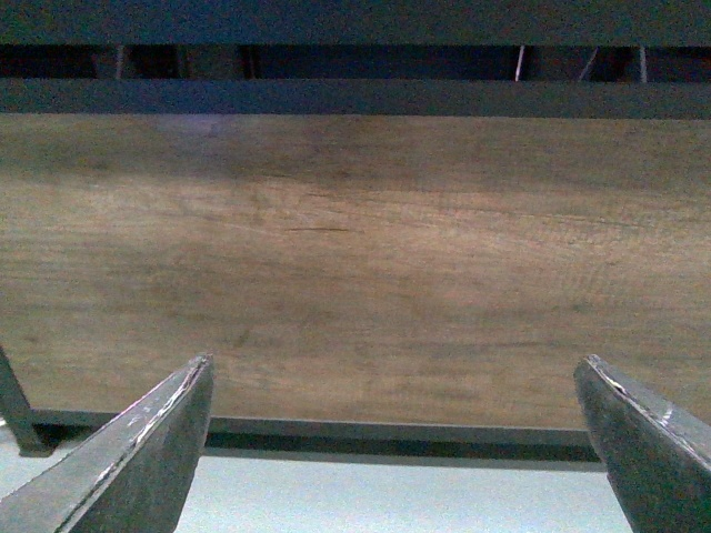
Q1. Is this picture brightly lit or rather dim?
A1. It is rather dim, especially in the dark gap near the top.

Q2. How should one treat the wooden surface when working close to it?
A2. Gently, without scraping or scratching it.

Q3. what is distance between the dark bottom rail near [366, 428] and the surface at [112, 328]
A3. approximately 0.344 m

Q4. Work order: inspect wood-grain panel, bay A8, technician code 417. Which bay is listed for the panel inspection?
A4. The panel inspection is listed for bay A8.

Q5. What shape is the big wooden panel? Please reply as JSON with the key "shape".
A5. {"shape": "rectangle"}

